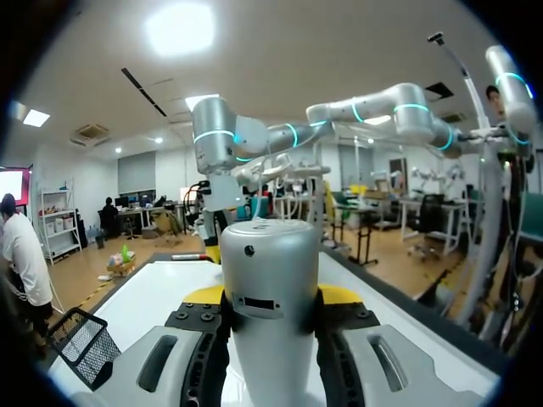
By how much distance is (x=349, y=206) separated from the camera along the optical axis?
7.086ft

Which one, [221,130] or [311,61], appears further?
[311,61]

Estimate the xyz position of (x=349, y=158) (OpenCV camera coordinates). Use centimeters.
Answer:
(200.2, -140.1, 444.1)

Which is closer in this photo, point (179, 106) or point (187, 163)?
point (179, 106)

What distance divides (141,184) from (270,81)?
14.695 feet

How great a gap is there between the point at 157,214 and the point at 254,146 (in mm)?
3516

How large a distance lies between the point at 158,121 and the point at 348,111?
385.7 centimetres

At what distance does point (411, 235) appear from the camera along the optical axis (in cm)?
271.2

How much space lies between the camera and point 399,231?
10.729 ft

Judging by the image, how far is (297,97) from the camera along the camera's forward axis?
279.7cm

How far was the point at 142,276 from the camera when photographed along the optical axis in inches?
14.93

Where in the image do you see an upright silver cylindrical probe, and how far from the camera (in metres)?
(270,262), 0.072 metres

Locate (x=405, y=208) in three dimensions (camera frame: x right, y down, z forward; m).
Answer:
(2.310, -0.030, 2.620)

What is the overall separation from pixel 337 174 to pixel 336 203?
6.967ft

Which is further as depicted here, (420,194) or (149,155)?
(149,155)

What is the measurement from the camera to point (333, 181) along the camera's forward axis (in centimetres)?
445.6

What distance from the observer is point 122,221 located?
3710mm

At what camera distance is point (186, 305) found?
0.072 metres
